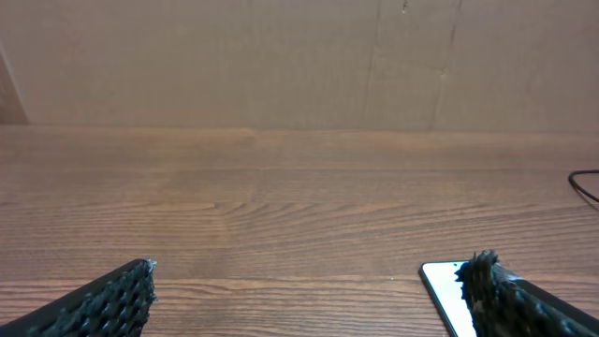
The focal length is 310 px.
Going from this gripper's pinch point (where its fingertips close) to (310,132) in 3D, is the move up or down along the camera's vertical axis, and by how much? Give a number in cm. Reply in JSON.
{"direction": "up", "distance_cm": 10.7}

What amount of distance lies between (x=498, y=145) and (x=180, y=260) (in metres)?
0.591

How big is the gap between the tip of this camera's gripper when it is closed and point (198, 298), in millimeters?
220

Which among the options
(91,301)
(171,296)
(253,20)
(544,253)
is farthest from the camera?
(253,20)

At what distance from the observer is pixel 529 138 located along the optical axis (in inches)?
24.33

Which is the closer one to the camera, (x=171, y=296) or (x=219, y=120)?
(x=171, y=296)

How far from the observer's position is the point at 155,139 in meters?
0.561

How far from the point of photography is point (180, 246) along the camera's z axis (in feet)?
1.085

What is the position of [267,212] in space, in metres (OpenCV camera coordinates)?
(-0.042, 0.055, 0.385)

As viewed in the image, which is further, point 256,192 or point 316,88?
point 316,88

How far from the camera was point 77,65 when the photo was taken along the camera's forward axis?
54.9 cm

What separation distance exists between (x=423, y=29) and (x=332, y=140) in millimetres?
257

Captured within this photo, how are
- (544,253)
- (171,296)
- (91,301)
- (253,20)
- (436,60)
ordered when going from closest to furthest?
(91,301)
(171,296)
(544,253)
(253,20)
(436,60)

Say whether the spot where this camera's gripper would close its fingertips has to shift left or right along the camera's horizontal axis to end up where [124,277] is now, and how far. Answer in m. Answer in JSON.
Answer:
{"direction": "left", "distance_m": 0.047}

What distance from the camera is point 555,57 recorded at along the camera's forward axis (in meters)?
0.577

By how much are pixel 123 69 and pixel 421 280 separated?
593 millimetres

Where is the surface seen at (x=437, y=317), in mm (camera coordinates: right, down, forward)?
(121, 131, 266)

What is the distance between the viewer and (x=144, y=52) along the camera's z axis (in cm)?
54.4

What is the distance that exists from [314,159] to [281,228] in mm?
178

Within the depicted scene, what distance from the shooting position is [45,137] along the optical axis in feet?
1.826

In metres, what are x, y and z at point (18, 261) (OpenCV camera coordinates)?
(-0.287, 0.094, 0.307)

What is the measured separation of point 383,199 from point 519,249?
16.3 centimetres

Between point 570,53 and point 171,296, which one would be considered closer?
point 171,296

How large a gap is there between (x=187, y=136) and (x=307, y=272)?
0.388 meters

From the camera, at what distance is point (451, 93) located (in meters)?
0.602

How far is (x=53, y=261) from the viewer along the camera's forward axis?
0.307m

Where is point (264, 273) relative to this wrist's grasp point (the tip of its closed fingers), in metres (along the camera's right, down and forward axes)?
(-0.035, 0.070, 0.207)
